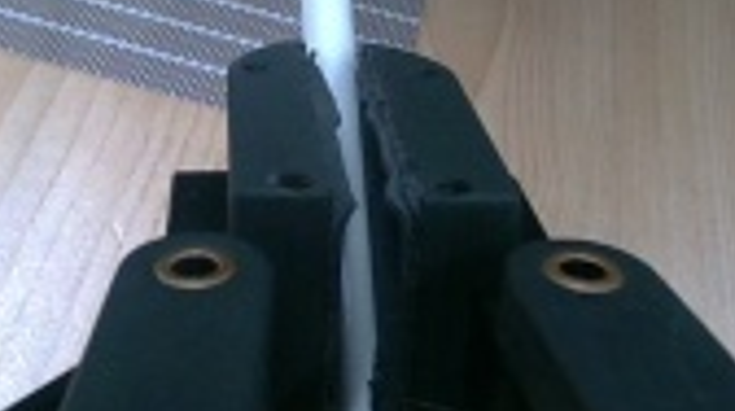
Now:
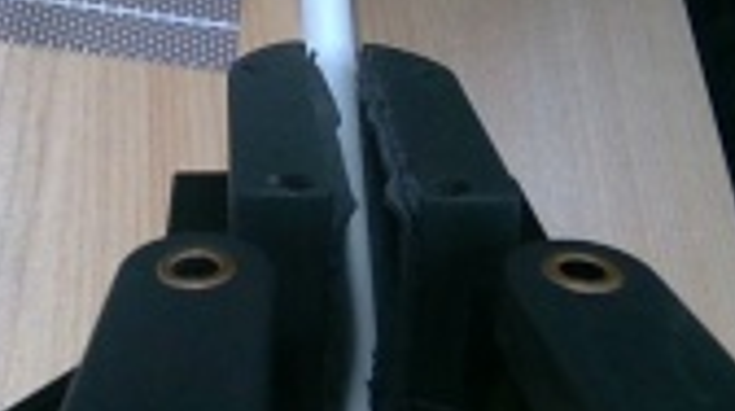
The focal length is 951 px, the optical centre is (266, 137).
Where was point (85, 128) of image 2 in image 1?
hidden
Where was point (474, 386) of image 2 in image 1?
on the gripper
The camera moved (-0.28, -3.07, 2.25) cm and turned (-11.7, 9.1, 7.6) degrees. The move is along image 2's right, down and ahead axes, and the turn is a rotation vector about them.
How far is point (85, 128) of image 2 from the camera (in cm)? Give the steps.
In image 1: hidden, so can't triangulate
Estimated depth ≈ 19.5 cm
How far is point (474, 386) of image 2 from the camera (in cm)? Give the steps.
In image 1: it moves with the camera, so can't triangulate
Estimated depth ≈ 8.6 cm
